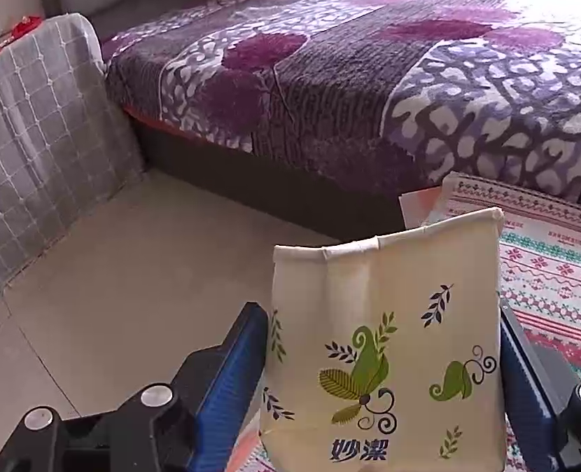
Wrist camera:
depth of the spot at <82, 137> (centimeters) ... 105.3
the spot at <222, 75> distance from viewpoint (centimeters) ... 79.2
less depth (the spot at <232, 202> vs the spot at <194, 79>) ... spot at <194, 79>
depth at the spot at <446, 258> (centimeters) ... 9.9
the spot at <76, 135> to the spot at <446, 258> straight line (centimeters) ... 115.6
